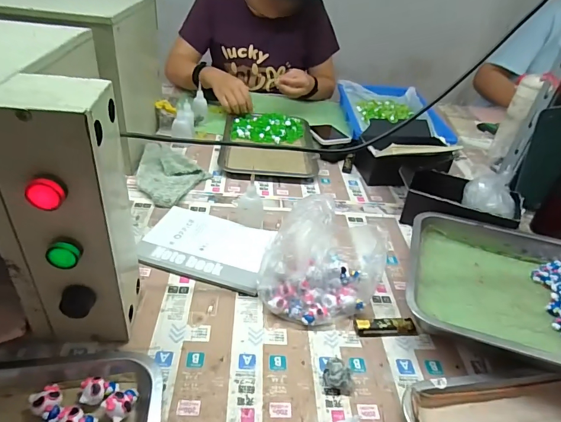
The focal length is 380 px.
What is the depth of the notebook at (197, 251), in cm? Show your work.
Opposite edges: (137, 243), (257, 278)
Physical span ≈ 19.4 cm
Apparent span = √((257 − 137)² + (278 − 243)²) = 125 px
Distance = focal length × physical span ÷ apparent span = 380 × 19.4 ÷ 125 = 59.0 cm
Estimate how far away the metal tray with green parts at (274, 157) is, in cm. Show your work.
Opposite edges: (219, 151), (317, 156)
Physical span ≈ 23.0 cm
Apparent span = √((317 − 219)² + (156 − 151)²) = 98 px
Distance = focal length × physical span ÷ apparent span = 380 × 23.0 ÷ 98 = 89.2 cm
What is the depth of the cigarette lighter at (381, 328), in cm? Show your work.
Opposite edges: (354, 328), (415, 326)
Physical span ≈ 8.0 cm
Apparent span = √((415 − 354)² + (328 − 326)²) = 61 px
Distance = focal length × physical span ÷ apparent span = 380 × 8.0 ÷ 61 = 49.8 cm
